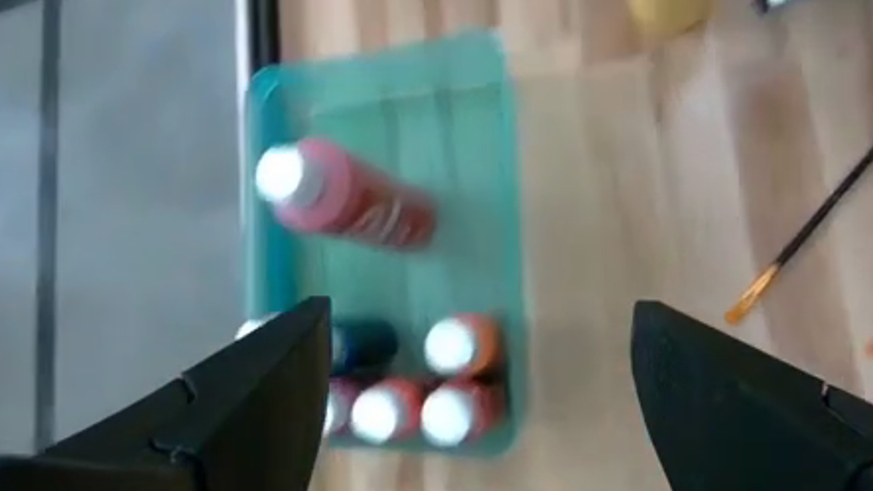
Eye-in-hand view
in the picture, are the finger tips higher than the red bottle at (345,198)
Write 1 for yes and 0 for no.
0
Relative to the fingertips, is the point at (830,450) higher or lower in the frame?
lower
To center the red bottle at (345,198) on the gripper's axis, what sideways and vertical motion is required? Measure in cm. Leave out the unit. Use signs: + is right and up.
[-5.3, -4.2]
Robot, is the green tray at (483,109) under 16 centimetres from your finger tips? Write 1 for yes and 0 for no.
0
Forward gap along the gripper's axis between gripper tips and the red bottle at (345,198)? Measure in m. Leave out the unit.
0.221
